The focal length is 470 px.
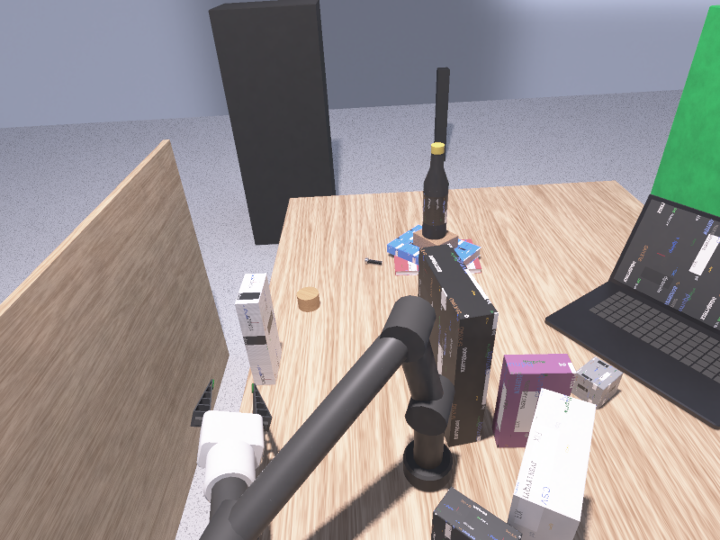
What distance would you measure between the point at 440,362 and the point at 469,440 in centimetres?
14.4

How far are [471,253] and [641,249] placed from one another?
1.209ft

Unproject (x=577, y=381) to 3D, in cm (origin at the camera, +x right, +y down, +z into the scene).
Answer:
(37.9, 19.4, 82.6)

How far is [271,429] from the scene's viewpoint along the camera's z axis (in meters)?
0.815

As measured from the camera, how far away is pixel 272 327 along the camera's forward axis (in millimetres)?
891

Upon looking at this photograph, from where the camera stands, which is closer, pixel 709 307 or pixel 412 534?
pixel 412 534

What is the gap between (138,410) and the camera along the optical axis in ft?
3.916

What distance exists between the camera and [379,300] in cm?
110.3

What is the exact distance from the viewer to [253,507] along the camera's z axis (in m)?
0.508

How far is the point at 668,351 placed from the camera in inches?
35.58

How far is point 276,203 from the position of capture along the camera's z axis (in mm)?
2608

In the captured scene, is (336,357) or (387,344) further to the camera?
(336,357)

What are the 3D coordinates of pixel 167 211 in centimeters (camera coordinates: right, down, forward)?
(-58.5, -17.9, 144.2)

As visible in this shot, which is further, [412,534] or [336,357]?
[336,357]

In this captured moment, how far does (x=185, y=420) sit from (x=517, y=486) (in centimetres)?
125.6

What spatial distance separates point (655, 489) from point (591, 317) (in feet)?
1.247

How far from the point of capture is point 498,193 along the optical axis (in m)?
1.541

